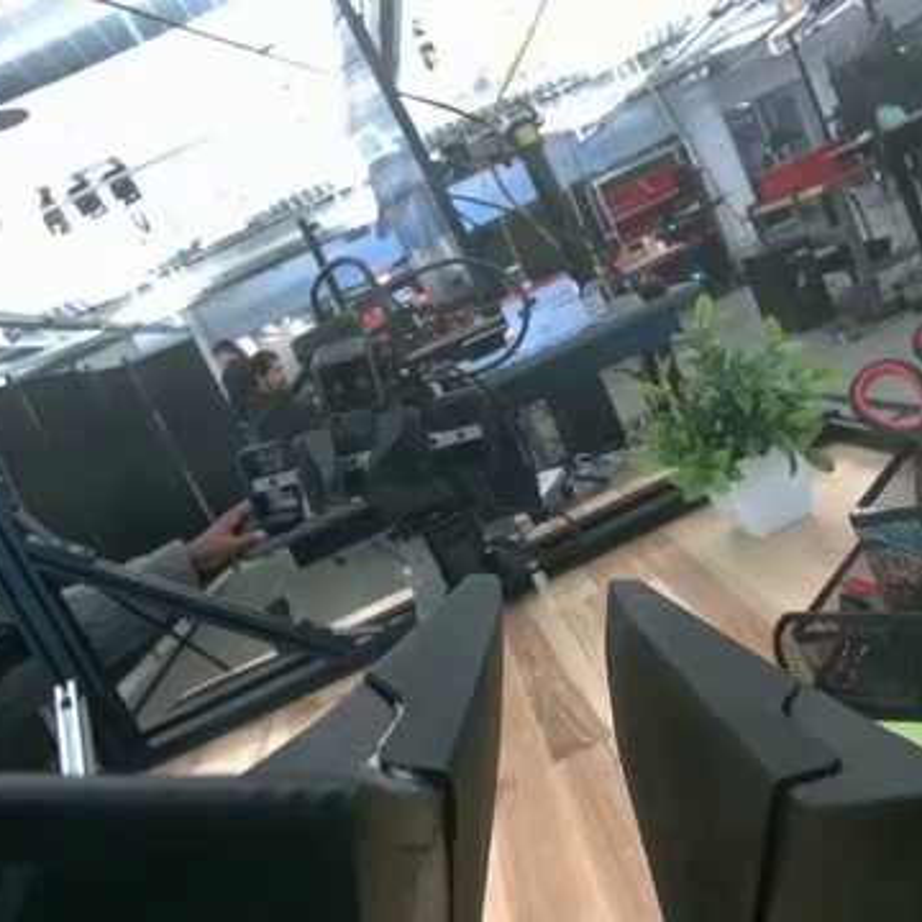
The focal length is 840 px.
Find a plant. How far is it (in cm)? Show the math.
Pixel: (744, 408)
Edges: (642, 389), (823, 413)
Apparent size = √((823 - 642)² + (413 - 389)²) = 183 px
Real size ≈ 13.7 cm
Depth = focal length × real size / apparent size = 840 × 13.7 / 183 = 62.9 cm
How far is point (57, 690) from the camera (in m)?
0.73
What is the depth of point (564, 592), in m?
0.73
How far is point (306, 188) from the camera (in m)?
3.77
